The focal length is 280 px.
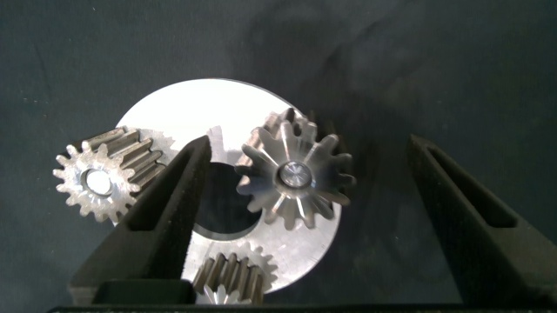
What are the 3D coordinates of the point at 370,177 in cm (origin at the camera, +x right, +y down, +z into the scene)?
(4.8, 1.1, 15.4)

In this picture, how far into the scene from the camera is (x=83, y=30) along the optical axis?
0.459 feet

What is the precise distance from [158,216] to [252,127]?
6.2 centimetres

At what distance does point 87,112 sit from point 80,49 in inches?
1.29

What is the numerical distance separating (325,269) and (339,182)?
0.092m

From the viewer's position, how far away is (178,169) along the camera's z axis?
0.333ft

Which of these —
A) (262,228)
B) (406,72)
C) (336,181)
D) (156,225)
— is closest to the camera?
(156,225)

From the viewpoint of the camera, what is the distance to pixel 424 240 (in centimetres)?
16.6

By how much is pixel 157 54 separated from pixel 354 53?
9.7 cm

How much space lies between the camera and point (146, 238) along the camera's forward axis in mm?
74

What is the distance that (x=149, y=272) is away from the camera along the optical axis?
2.70 inches

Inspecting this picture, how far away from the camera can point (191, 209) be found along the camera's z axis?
0.321 ft

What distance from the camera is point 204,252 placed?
169 mm

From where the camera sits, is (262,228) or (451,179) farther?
(262,228)

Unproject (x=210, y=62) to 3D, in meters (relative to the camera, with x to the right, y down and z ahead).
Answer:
(-0.036, -0.047, 0.140)

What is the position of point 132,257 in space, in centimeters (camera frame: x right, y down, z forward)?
(-3.7, 2.5, 7.0)

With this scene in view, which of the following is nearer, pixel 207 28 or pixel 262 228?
pixel 207 28

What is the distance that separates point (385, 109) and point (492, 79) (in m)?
0.051

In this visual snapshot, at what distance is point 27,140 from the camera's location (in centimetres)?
16.3

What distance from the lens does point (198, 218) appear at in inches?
6.61

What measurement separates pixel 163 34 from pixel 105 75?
0.128 feet

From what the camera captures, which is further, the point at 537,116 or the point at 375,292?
the point at 375,292

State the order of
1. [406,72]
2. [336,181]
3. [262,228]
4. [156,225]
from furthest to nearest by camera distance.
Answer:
[262,228]
[406,72]
[336,181]
[156,225]
